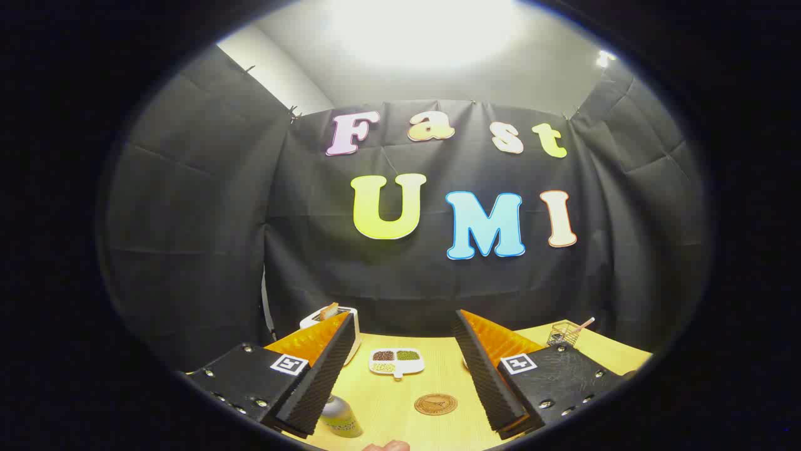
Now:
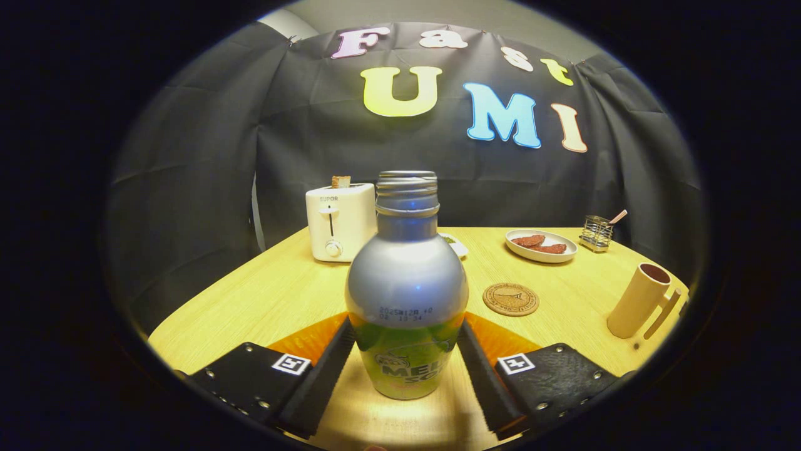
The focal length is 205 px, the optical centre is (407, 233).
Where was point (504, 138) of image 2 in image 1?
[485, 253]
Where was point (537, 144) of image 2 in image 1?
[520, 250]
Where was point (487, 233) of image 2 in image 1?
[455, 350]
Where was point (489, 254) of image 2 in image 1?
[444, 369]
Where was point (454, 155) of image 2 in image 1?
[434, 276]
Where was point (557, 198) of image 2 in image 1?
[542, 298]
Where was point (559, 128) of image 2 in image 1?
[547, 224]
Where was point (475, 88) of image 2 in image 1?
[457, 198]
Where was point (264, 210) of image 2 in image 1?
[272, 303]
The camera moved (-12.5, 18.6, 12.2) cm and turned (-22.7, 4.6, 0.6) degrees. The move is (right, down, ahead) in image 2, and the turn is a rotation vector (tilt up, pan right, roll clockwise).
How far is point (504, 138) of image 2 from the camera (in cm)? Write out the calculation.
Match in image 1: (485, 253)
Lens distortion: too large to triangulate
Depth by eye ~ 63.3 cm
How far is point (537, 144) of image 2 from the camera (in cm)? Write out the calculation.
Match in image 1: (520, 250)
Lens distortion: too large to triangulate
Depth by eye ~ 63.7 cm
